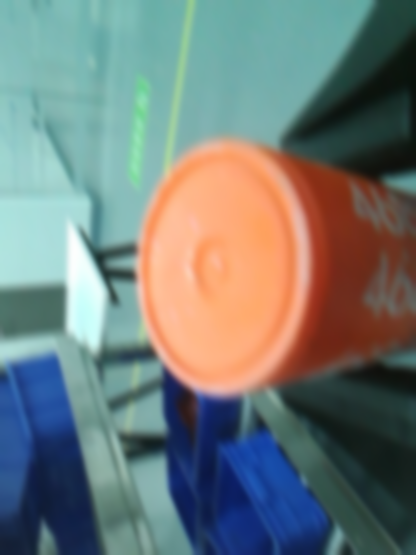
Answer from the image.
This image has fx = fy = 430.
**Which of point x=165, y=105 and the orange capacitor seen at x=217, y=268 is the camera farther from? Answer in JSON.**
{"estimate": "point x=165, y=105"}

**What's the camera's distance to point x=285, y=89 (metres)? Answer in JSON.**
{"estimate_m": 2.01}

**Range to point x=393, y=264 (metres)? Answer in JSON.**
{"estimate_m": 0.08}

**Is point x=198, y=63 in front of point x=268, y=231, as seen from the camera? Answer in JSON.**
{"estimate": false}

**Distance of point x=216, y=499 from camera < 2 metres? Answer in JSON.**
{"estimate": true}

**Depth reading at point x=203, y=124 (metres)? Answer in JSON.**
{"estimate_m": 2.79}

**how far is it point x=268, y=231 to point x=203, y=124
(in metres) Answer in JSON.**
{"estimate_m": 2.90}

